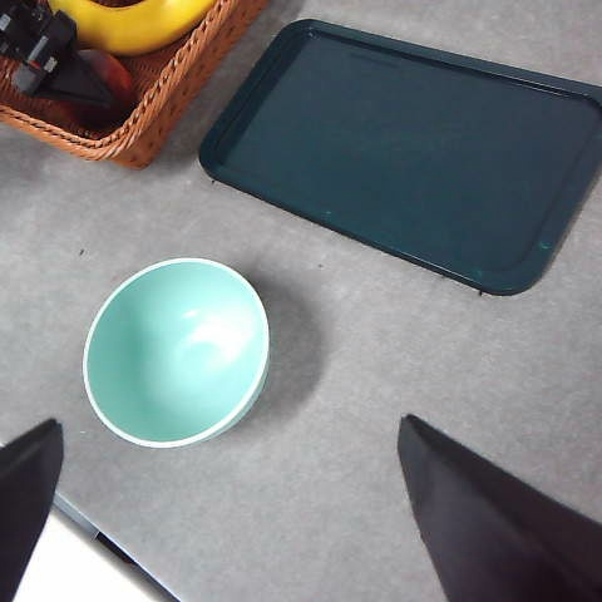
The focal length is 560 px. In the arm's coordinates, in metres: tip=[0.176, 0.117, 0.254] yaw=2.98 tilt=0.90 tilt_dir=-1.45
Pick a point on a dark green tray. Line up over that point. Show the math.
Dark green tray: at (422, 151)
Spot straight below the gripper: (367, 536)
Offset right in the image ~ 0.065 m
Offset up in the image ~ 0.250 m
Image right, in the arm's axes = (cos(yaw), sin(yaw)) = (cos(2.98), sin(2.98)) = (-0.987, 0.161)
Image up, in the arm's axes = (-sin(yaw), cos(yaw)) = (-0.161, -0.987)
Move = offset right * image right + offset up * image up = 0.065 * (-0.987, 0.161) + 0.250 * (-0.161, -0.987) = (-0.104, -0.236) m
New position = tip + move = (0.176, 0.117) + (-0.104, -0.236) = (0.072, -0.119) m
Length of the move = sqrt((-0.104)**2 + (-0.236)**2) = 0.258 m
Lined up to begin with (within 0.02 m)? 0.258 >= 0.02, so no
